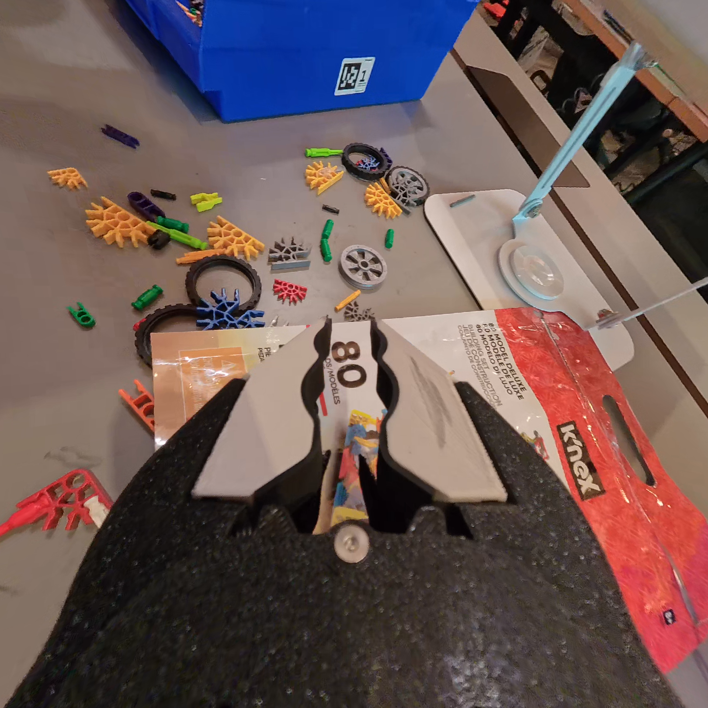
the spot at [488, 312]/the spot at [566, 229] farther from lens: the spot at [566, 229]
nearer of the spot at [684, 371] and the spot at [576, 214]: the spot at [684, 371]
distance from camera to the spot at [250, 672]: 4 cm
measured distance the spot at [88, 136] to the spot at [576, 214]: 51 cm
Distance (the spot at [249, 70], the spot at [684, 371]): 51 cm
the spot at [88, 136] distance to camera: 21 cm
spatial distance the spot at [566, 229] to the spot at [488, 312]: 22 cm
